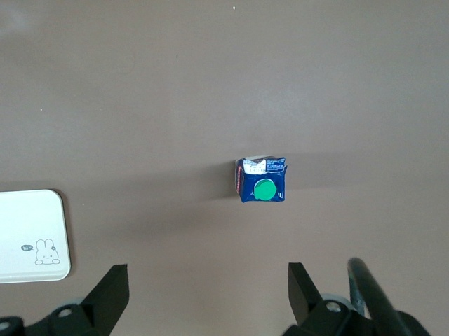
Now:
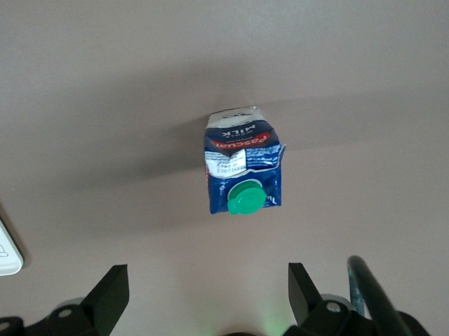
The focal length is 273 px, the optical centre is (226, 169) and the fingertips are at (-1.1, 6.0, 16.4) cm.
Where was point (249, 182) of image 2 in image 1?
[267, 180]
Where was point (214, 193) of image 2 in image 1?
[246, 184]
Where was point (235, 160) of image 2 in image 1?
[260, 164]
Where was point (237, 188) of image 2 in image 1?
[260, 182]
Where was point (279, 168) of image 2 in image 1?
[284, 173]
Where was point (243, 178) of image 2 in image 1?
[264, 176]
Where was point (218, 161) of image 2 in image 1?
[251, 164]
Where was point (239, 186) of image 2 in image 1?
[261, 181]
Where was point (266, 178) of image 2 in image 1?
[276, 179]
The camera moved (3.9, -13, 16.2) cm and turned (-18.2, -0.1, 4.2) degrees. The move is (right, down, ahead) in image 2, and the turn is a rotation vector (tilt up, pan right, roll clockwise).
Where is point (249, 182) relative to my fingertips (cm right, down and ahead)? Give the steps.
Same point in image 1: (267, 180)
Lens distortion: small
With the camera's turn undone = (267, 180) rotated by (18.2, 0.1, -4.2) degrees = (267, 88)
Parallax in y = 88 − 182 = -94 px
Pixels from centre = 88 − 169 = -81 px
Depth = (focal length × move down − pixels from centre × move ahead) / parallax = (273 × (-13) − (-81) × 16.2) / (-94) = (-3549 − (-1312.2)) / (-94) = -2236.8 / (-94) = 23.8 cm
Right of the camera = (x − centre x) × depth / focal length = (249 − 226) × 23.8 / 273 = 2.0 cm
Down from the camera = (y − centre y) × depth / focal length = (182 − 169) × 23.8 / 273 = 1.1 cm
From the fingertips = (right, down, depth) − fingertips = (2.0, 1.1, 23.8) − (-1.1, 6.0, 16.4) = (3.1, -4.9, 7.4) cm
Would the fingertips close on that exact spot? no
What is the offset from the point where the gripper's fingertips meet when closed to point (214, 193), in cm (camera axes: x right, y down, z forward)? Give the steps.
Same point in image 1: (246, 184)
Lens distortion: small
With the camera's turn undone = (246, 184) rotated by (18.2, 0.1, -4.2) degrees = (245, 94)
Parallax in y = 94 − 193 = -99 px
Pixels from centre = 94 − 169 = -75 px
Depth = (focal length × move down − pixels from centre × move ahead) / parallax = (273 × (-13) − (-75) × 16.2) / (-99) = (-3549 − (-1215)) / (-99) = -2334 / (-99) = 23.6 cm
Right of the camera = (x − centre x) × depth / focal length = (214 − 226) × 23.6 / 273 = -1.0 cm
Down from the camera = (y − centre y) × depth / focal length = (193 − 169) × 23.6 / 273 = 2.1 cm
From the fingertips = (right, down, depth) − fingertips = (-1.0, 2.1, 23.6) − (-1.1, 6.0, 16.4) = (0.1, -3.9, 7.2) cm
Would the fingertips close on that exact spot? no
